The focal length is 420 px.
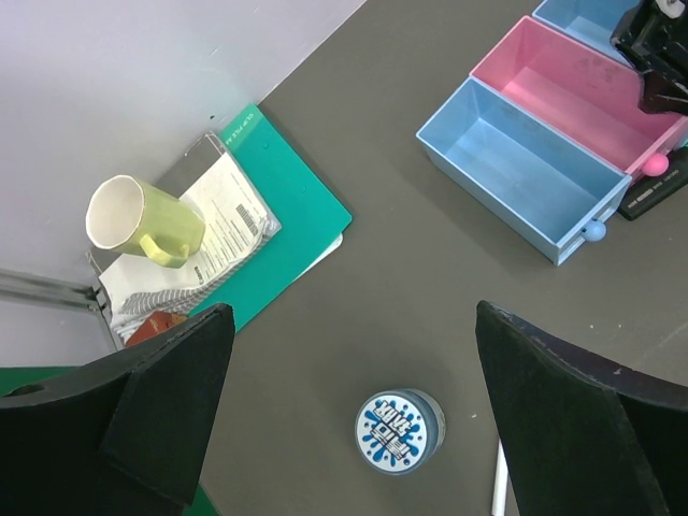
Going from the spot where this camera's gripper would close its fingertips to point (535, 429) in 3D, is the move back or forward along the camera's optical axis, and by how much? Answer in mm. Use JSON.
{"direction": "back", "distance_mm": 51}

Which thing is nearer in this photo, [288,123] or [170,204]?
[170,204]

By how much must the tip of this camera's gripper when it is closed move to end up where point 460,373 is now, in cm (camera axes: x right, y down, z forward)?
(10.3, 8.9, 24.5)

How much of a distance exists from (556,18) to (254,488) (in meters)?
0.58

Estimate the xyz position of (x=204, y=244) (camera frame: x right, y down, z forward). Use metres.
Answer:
(-0.185, -0.018, 0.535)

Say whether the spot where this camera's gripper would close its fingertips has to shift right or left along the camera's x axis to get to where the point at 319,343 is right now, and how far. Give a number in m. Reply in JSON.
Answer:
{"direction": "left", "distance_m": 0.033}

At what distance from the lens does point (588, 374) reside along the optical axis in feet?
0.27

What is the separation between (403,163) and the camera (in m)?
0.47

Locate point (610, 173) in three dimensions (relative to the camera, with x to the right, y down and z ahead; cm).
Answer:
(21.3, -7.0, 34.0)

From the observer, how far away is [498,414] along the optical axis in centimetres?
12.5

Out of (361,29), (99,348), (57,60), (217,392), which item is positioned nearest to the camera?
(217,392)

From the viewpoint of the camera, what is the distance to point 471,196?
1.423ft

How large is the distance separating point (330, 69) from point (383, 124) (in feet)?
0.40

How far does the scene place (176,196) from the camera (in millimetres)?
567

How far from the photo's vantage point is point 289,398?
0.45 metres

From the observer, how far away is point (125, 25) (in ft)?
1.38

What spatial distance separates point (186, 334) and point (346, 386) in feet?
1.12

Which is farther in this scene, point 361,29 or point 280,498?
point 361,29

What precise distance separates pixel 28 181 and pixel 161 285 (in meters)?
0.19

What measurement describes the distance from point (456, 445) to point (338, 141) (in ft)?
1.18

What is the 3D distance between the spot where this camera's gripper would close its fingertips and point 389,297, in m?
0.29

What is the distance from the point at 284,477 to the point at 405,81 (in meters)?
0.46

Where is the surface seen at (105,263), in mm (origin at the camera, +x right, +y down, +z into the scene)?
(-343, 7, 587)

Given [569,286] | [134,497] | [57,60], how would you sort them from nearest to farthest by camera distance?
[134,497]
[569,286]
[57,60]

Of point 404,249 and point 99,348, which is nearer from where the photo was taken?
point 404,249

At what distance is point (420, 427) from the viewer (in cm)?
32.9

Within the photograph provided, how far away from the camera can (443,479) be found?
376 millimetres
